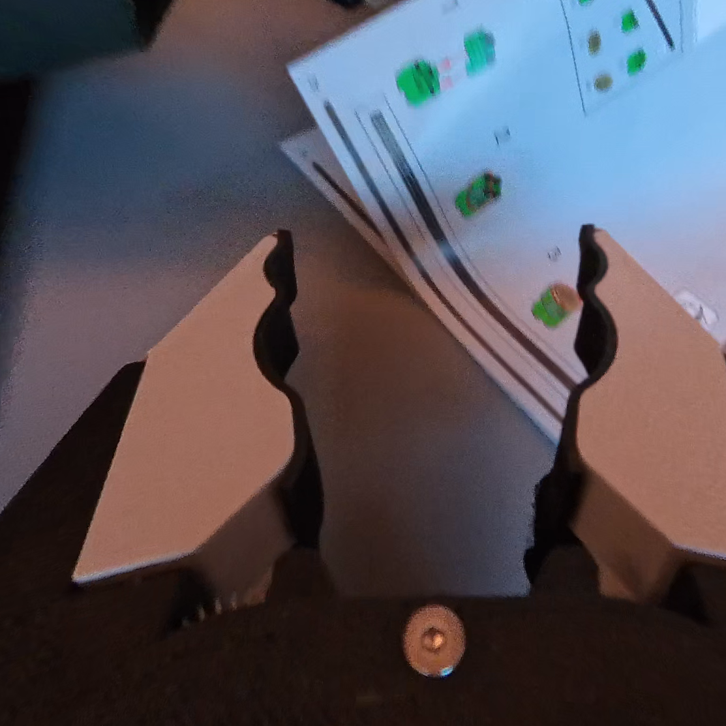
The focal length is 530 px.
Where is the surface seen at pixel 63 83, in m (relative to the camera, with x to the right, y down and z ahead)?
(-0.116, -0.113, 0.212)

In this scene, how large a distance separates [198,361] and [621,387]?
0.229 feet

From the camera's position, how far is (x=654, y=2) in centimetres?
14.4

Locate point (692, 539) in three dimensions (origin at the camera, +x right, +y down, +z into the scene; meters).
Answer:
(0.040, 0.021, 0.062)

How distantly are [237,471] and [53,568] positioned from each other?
0.021 metres

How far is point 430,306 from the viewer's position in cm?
18.3

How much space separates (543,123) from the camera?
6.51 inches

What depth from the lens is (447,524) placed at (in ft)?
0.526

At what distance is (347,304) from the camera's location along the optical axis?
0.599ft

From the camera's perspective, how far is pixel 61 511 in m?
0.076

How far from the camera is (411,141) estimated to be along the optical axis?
0.159 meters

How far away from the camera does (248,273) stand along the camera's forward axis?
11.5cm

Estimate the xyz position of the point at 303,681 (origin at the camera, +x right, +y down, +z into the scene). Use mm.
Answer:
(-4, 28, 55)

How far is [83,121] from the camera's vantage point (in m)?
0.205
